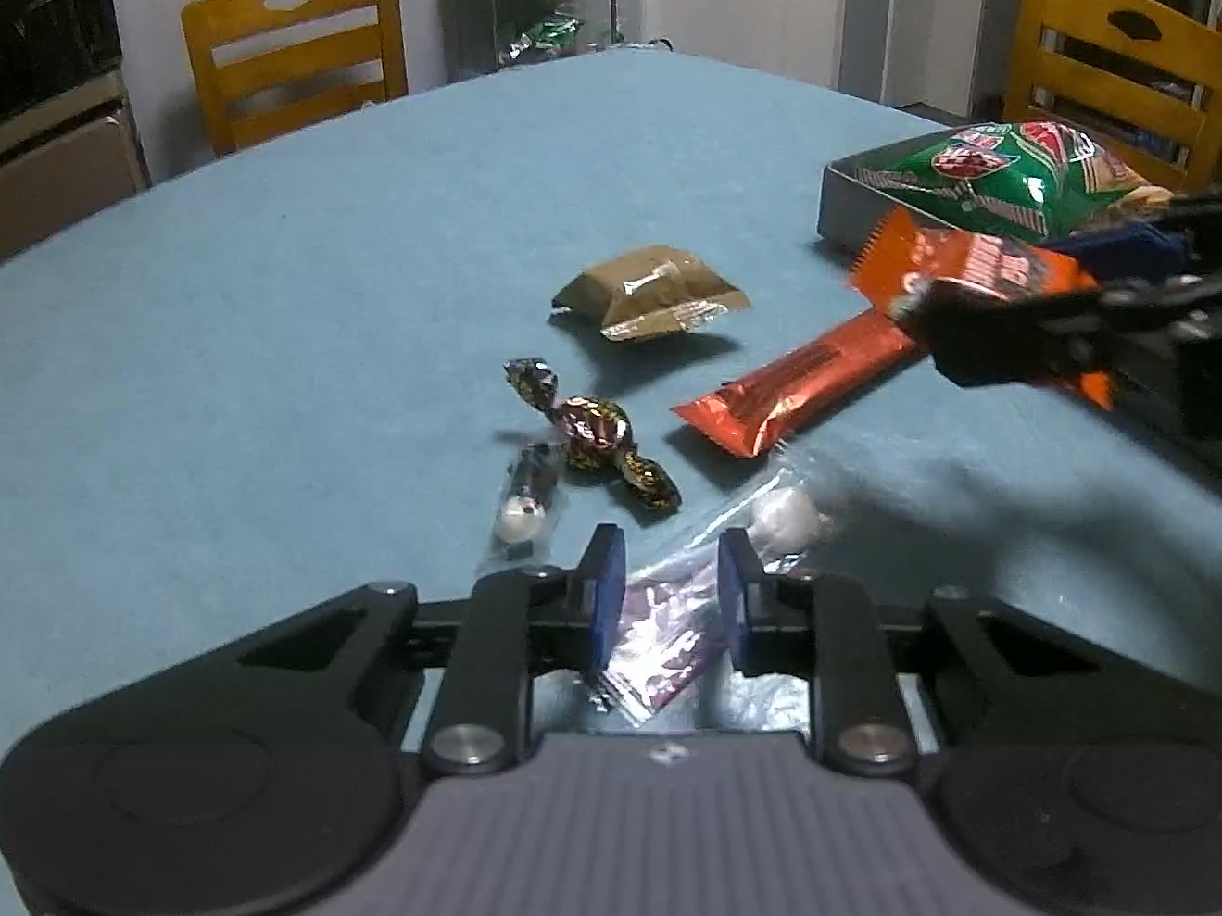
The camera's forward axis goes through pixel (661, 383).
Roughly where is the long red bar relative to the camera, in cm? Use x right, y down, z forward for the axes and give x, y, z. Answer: (4.8, 0.6, 23.4)
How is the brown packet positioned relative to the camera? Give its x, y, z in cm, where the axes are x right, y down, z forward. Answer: (-0.6, -2.6, 25.3)
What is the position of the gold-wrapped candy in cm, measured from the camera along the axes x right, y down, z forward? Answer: (-1.9, 2.5, 21.4)
